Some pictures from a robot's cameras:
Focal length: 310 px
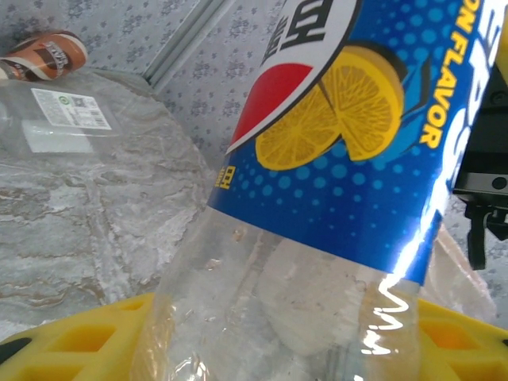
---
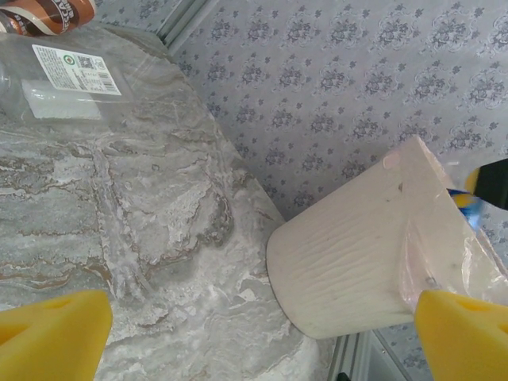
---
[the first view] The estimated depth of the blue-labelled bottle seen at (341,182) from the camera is 6 cm.
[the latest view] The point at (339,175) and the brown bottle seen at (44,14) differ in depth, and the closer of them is the brown bottle seen at (44,14).
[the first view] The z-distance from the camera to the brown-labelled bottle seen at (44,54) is 43 cm.
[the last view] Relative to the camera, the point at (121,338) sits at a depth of 31 cm.
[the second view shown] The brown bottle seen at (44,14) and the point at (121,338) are 39 cm apart.
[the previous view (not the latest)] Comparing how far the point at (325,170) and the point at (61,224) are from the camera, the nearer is the point at (325,170).
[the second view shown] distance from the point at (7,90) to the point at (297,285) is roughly 44 cm
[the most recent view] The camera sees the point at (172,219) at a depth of 43 cm.
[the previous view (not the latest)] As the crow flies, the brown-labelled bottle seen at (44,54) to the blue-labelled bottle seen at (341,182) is 52 cm.
